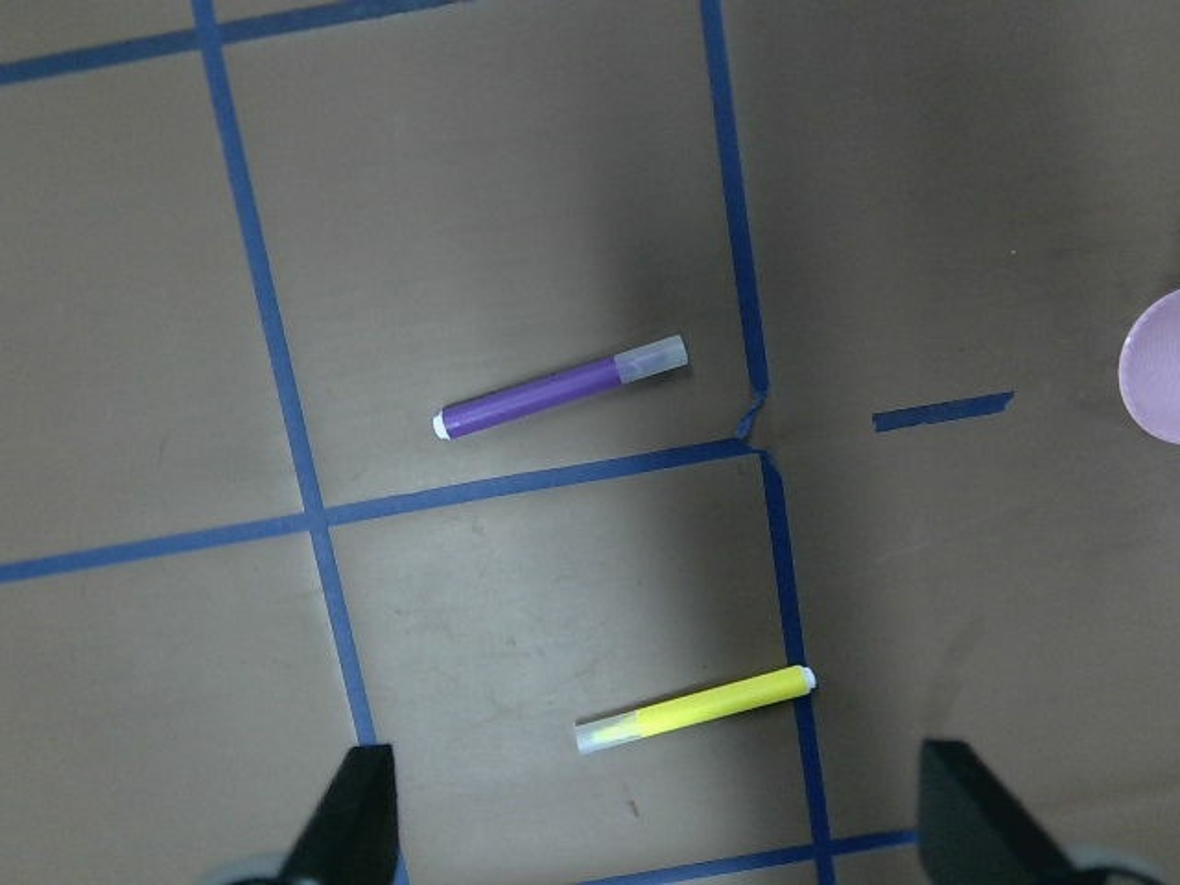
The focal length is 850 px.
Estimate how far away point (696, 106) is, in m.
0.42
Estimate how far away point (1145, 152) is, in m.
0.42
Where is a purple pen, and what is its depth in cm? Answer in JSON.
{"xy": [600, 377], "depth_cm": 43.0}
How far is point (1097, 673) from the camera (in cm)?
47.0
